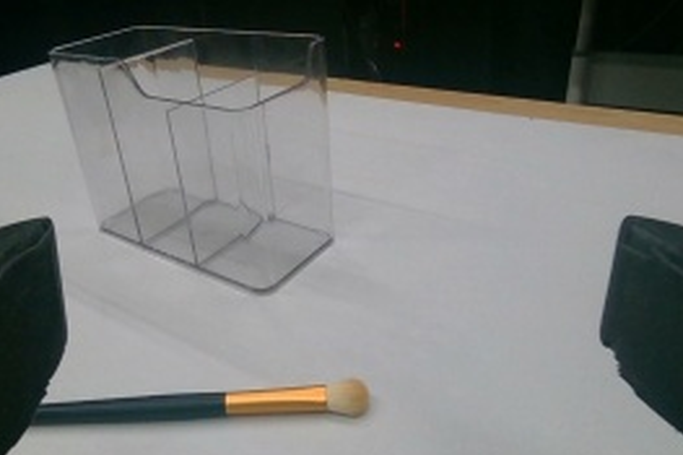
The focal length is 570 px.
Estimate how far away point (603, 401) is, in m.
0.184
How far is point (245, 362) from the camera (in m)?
0.216
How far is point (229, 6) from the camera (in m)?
1.635
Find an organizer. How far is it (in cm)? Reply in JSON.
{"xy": [240, 87], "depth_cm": 26.6}
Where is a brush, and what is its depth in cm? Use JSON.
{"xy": [338, 399], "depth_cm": 18.6}
